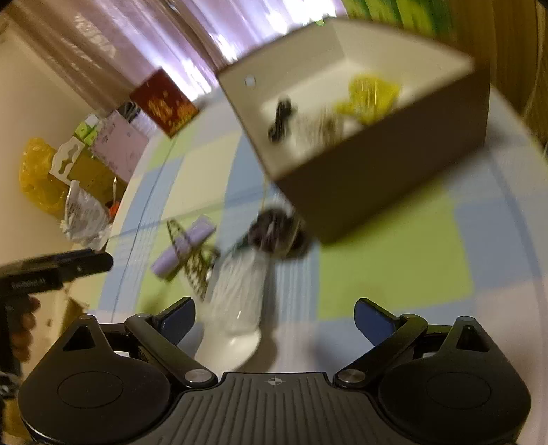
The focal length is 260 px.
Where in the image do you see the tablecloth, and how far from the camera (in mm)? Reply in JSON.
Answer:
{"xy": [398, 261], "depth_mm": 226}

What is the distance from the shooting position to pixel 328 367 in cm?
20.4

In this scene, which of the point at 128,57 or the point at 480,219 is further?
the point at 128,57

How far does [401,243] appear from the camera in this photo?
9.19 inches

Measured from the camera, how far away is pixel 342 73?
0.426 meters

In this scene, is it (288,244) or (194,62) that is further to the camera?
(194,62)

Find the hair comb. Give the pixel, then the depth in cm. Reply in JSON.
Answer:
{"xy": [196, 271], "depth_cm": 33.1}

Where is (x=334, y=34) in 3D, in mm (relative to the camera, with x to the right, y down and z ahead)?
(114, -362, 395)

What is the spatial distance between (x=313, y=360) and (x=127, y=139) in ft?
4.801

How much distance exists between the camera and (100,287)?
1.467 feet

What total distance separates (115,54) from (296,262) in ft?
5.821

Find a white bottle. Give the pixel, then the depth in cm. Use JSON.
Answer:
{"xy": [237, 304], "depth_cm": 25.3}

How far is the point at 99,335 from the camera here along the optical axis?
63 mm

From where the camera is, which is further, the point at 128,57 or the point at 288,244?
the point at 128,57

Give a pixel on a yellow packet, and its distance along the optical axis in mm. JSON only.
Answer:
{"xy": [369, 95], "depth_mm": 337}

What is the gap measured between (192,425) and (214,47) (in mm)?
1593

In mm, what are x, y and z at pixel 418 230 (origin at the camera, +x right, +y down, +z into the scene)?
(143, 6, 232)

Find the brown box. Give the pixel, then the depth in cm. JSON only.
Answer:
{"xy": [379, 192], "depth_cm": 22.9}

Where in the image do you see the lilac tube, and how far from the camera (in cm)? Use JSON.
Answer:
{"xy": [184, 249], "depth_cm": 35.4}

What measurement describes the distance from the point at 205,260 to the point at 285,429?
309 mm

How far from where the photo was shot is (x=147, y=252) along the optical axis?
42.2 centimetres

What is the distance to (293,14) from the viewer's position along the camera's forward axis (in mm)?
1070

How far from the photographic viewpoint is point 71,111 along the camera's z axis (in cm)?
139.3
